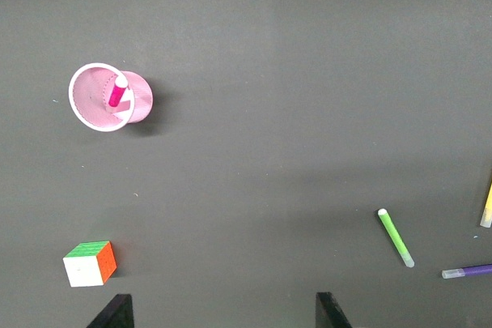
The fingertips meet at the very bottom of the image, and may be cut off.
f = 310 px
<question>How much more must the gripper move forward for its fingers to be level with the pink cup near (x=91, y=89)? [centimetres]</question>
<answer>About 32.1 centimetres</answer>
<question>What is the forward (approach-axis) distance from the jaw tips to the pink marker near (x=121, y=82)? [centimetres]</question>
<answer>About 25.9 centimetres</answer>
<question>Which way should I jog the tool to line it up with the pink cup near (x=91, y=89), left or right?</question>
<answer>Left</answer>
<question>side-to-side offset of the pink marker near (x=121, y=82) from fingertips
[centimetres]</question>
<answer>15.1 centimetres to the left</answer>
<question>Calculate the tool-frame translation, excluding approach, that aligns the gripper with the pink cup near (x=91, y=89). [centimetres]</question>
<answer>22.2 centimetres to the left; 19.3 centimetres up</answer>
